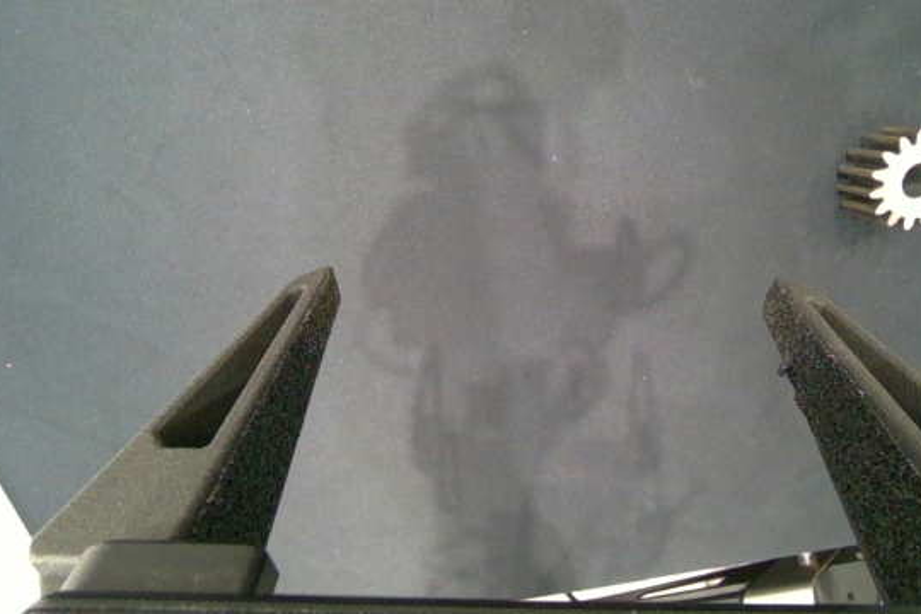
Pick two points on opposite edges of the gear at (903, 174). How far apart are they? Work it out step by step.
True size: about 3.8 cm
Edges: (903, 130), (903, 219)
Size in pixels = 219 - 130 = 89 px
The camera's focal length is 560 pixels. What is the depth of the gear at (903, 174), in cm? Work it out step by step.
Distance from the camera = focal length * true size / size in pixels = 560 * 3.8 / 89 = 23.9 cm
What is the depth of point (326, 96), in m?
0.237
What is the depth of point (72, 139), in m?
0.238
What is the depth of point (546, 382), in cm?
28.8
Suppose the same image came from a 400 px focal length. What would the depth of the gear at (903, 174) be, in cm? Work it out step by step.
Distance from the camera = focal length * true size / size in pixels = 400 * 3.8 / 89 = 17.1 cm
